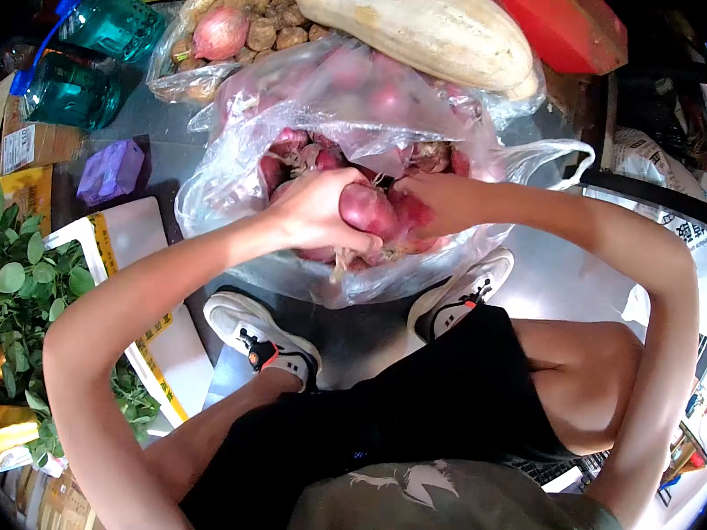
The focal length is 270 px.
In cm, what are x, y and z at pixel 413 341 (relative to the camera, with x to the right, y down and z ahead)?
(14.1, 17.9, 61.8)

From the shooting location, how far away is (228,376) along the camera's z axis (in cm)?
58.3

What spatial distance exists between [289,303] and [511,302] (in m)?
0.586

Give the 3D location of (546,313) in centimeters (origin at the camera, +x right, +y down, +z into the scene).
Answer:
(59.0, 14.2, 67.5)

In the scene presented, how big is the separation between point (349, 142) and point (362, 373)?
1.838 ft

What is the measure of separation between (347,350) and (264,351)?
222 millimetres

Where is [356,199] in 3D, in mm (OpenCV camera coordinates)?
(3, -68, 279)

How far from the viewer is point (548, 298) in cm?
66.5

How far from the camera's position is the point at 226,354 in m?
0.582

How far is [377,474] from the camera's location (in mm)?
194

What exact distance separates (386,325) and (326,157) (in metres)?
0.379

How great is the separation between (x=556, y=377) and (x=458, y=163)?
1.102ft

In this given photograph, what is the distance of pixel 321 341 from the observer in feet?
1.934

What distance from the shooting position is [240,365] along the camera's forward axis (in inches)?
23.45

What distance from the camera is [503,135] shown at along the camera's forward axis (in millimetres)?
475

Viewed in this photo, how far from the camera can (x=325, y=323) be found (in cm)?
57.0

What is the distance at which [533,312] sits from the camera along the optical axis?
2.214 feet

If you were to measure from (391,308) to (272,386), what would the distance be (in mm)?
300
